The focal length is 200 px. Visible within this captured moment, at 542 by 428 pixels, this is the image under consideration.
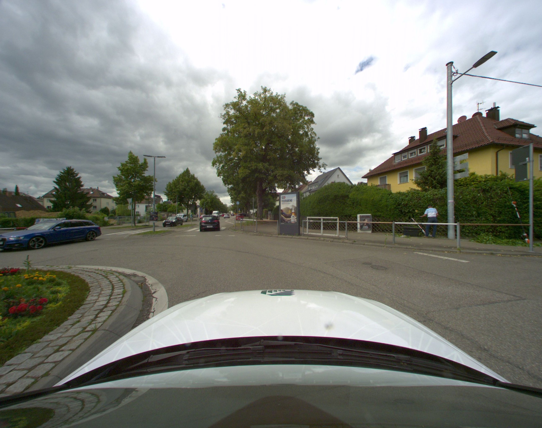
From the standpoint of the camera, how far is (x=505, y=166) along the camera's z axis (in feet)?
56.4

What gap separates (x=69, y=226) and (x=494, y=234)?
76.0 feet

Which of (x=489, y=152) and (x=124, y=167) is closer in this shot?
(x=489, y=152)

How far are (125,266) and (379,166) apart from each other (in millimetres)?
32206

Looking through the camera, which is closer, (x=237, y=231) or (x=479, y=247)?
(x=479, y=247)

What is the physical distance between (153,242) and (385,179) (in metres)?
28.4

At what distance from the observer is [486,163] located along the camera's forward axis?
17090 millimetres

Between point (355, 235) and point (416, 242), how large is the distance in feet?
9.74

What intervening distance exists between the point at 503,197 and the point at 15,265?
18682mm

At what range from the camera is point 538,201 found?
9240mm

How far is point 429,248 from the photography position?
24.6ft

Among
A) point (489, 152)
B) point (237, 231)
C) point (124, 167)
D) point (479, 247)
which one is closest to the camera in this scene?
point (479, 247)

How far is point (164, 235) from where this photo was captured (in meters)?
15.2

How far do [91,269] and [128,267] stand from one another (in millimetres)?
880

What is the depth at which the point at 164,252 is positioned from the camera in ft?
27.7

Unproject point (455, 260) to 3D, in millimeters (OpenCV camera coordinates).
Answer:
(5258, 1367, 5911)

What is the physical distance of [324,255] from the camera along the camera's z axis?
6845mm

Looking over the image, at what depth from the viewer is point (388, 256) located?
6.53 meters

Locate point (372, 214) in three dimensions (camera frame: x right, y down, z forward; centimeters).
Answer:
(600, 14, 1251)

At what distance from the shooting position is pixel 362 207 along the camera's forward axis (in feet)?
41.4

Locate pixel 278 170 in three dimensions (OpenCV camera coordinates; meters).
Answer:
(0.36, -4.08, 19.93)

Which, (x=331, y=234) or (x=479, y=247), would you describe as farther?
(x=331, y=234)

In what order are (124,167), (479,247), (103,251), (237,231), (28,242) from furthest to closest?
(124,167)
(237,231)
(28,242)
(103,251)
(479,247)
